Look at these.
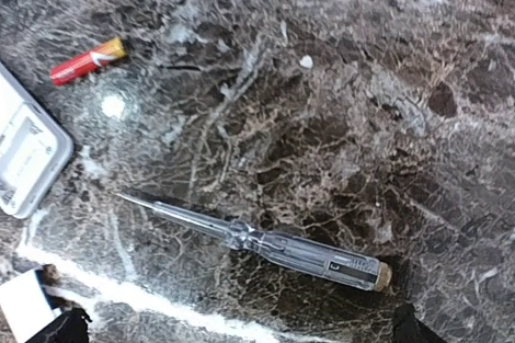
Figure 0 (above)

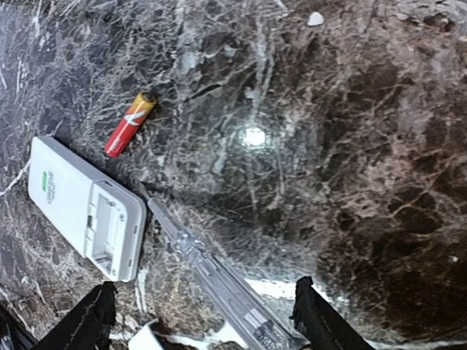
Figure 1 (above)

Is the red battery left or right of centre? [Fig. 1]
left

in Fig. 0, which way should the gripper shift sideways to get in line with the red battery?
left

